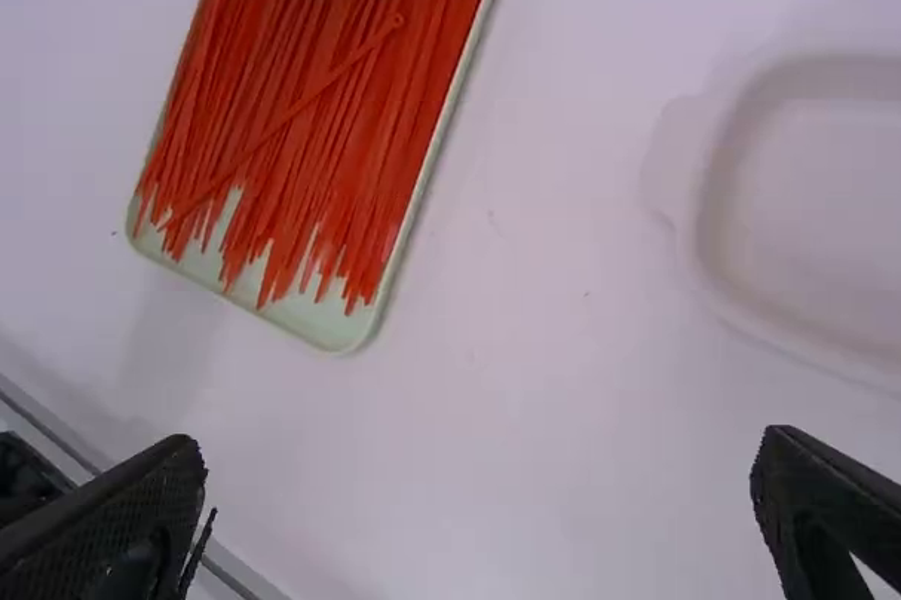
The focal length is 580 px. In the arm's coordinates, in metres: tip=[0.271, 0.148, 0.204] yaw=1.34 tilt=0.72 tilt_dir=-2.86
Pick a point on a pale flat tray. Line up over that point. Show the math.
Pale flat tray: pixel (319, 321)
Where the gripper would land: (662, 379)
Offset right in the picture: about -0.224 m
Offset up in the picture: about 0.037 m
Picture right, in the arm's axes = (cos(yaw), sin(yaw)) = (cos(1.34), sin(1.34)) = (0.229, 0.973)
Picture up, in the arm's axes = (-sin(yaw), cos(yaw)) = (-0.973, 0.229)
Move = offset right * picture right + offset up * picture up = -0.224 * (0.229, 0.973) + 0.037 * (-0.973, 0.229) = (-0.087, -0.209) m
Target = tip + move = (0.271, 0.148) + (-0.087, -0.209) = (0.184, -0.061) m
Length of the move = sqrt((-0.087)^2 + (-0.209)^2) = 0.226 m
Lined up before the move (within 0.02 m)? 0.226 >= 0.02, so no
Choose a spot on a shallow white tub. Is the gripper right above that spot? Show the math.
Shallow white tub: pixel (831, 216)
Where the gripper would land: (662, 379)
Offset right in the picture: about 0.086 m
Offset up in the picture: about 0.080 m
Picture right, in the arm's axes = (cos(yaw), sin(yaw)) = (cos(1.34), sin(1.34)) = (0.229, 0.973)
Picture up, in the arm's axes = (-sin(yaw), cos(yaw)) = (-0.973, 0.229)
Move = offset right * picture right + offset up * picture up = 0.086 * (0.229, 0.973) + 0.080 * (-0.973, 0.229) = (-0.058, 0.102) m
Target = tip + move = (0.271, 0.148) + (-0.058, 0.102) = (0.213, 0.250) m
Length of the move = sqrt((-0.058)^2 + 0.102^2) = 0.117 m
Lined up (within 0.02 m)? 0.117 >= 0.02, so no
